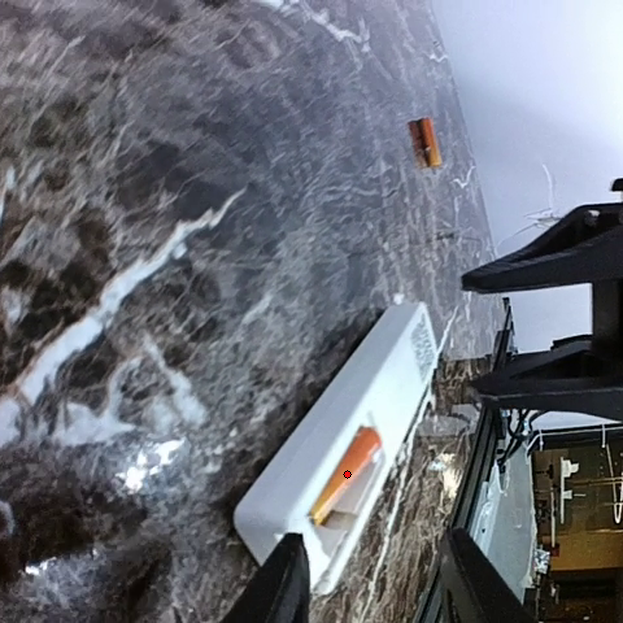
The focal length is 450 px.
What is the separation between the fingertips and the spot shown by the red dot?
Approximately 4.1 centimeters
